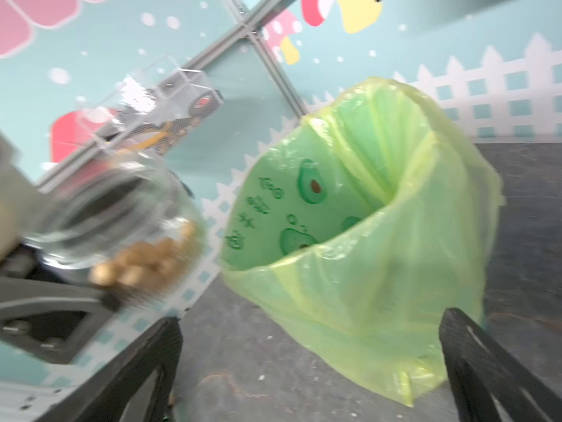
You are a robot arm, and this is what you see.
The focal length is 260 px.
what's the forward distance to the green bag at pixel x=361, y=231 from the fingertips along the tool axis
It's 7.3 cm.
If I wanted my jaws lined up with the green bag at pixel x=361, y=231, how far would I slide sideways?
Roughly 3.4 cm right.
